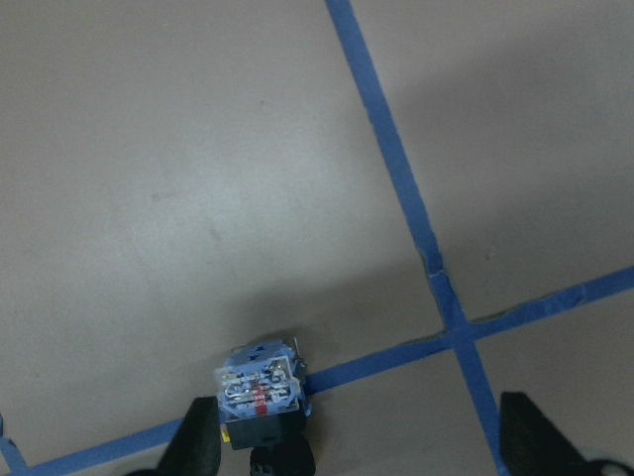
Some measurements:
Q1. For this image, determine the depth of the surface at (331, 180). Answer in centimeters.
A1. 20.7cm

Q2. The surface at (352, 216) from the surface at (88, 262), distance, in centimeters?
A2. 12.8cm

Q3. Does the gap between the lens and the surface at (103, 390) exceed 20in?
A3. No

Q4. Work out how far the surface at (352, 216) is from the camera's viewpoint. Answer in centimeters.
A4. 20.9cm

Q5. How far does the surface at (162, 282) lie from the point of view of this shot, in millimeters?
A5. 220mm

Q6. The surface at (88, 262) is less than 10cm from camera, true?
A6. No

